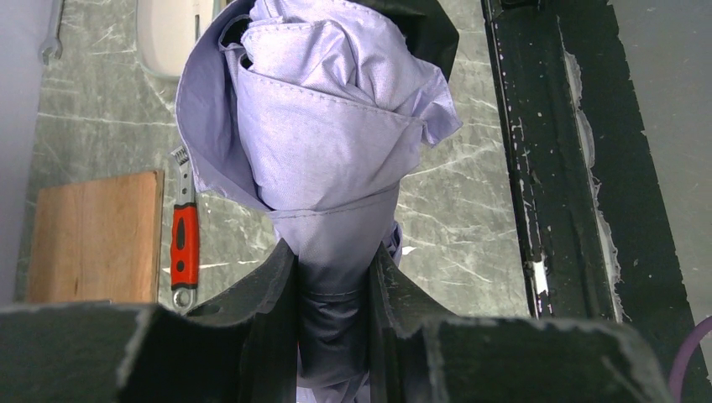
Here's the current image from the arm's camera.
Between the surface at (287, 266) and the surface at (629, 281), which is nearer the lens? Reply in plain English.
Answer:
The surface at (287, 266) is closest.
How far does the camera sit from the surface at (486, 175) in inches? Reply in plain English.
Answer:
14.9 in from the camera.
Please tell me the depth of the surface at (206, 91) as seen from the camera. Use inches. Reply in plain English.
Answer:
Maybe 4.5 in.
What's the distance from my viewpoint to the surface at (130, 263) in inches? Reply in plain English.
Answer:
The depth is 18.6 in.
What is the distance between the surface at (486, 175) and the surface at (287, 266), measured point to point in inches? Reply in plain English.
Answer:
It comes to 12.5 in.
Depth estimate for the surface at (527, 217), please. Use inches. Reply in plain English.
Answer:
Estimated at 14.2 in.
